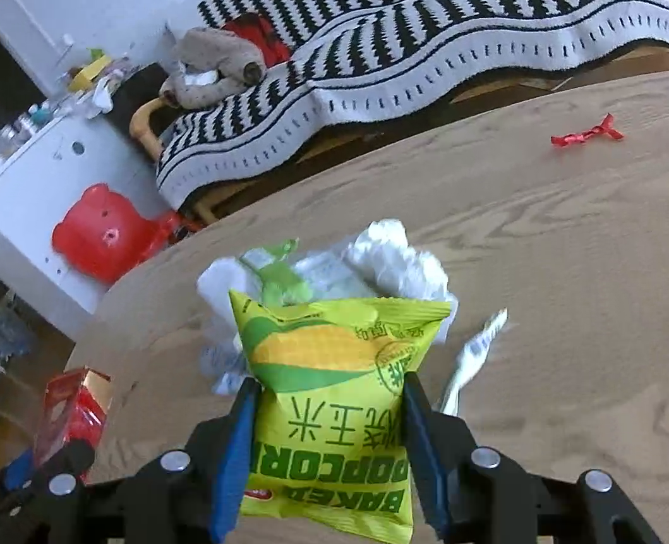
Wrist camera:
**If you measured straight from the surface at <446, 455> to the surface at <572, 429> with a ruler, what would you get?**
approx. 14.9 cm

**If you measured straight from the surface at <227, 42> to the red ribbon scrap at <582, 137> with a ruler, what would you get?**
approx. 118.8 cm

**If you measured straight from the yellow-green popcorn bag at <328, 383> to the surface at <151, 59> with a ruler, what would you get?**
approx. 191.1 cm

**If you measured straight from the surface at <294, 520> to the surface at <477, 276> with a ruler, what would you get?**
approx. 21.6 cm

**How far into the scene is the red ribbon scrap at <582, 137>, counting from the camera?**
approx. 30.2 cm

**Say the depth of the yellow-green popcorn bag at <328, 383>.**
approx. 10.3 cm

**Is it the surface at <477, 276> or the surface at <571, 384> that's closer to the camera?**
the surface at <571, 384>

